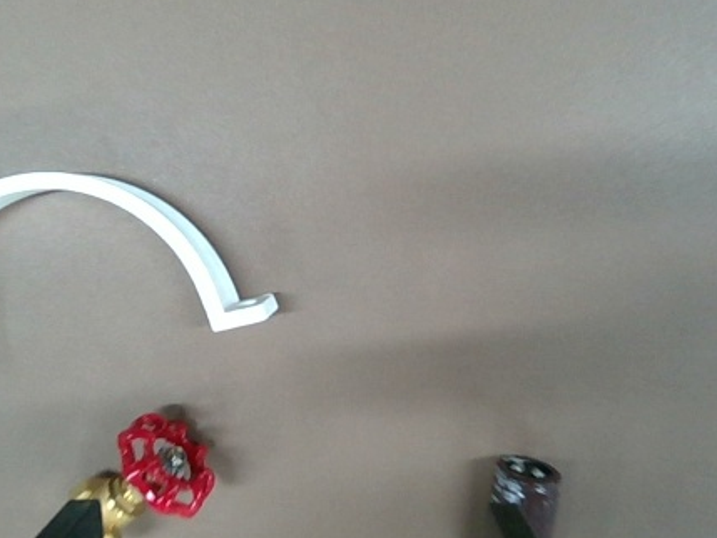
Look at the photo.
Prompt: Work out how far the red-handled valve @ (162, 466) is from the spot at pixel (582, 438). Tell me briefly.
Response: Around 201 mm.

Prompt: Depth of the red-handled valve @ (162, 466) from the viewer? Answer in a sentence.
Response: The camera is 282 mm from the red-handled valve @ (162, 466).

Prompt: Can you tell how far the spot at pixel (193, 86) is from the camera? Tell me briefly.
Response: 297 mm, roughly.

